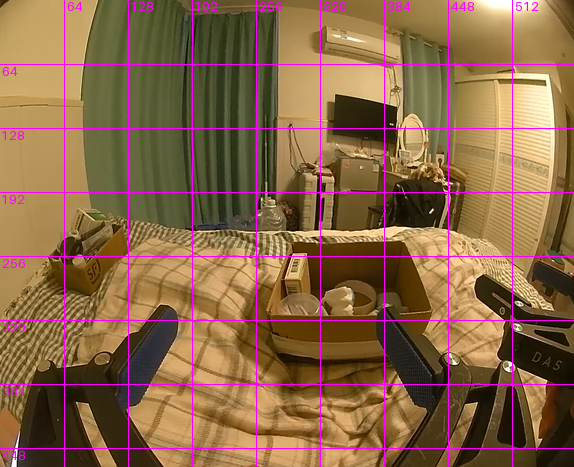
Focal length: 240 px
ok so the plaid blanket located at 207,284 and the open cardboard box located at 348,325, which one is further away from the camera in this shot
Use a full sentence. Of the plaid blanket located at 207,284 and the open cardboard box located at 348,325, the one farther from the camera is the plaid blanket.
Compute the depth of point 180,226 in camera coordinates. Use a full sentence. Point 180,226 is at a depth of 1887 millimeters.
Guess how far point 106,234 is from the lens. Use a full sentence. The distance between the lens and point 106,234 is 436 millimeters.
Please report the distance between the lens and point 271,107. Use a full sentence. Relative to the camera, point 271,107 sits at a depth of 1882 millimeters.
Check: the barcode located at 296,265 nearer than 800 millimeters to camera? Yes
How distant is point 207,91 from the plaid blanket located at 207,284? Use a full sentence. The plaid blanket located at 207,284 and point 207,91 are 2020 millimeters apart.
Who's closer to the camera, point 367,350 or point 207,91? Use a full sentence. For point 367,350 versus point 207,91, closer to the camera is point 367,350.
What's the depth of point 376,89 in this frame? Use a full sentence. Point 376,89 has a depth from the camera of 1913 millimeters.
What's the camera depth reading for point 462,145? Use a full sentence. Looking through the camera, point 462,145 is about 1987 millimeters away.
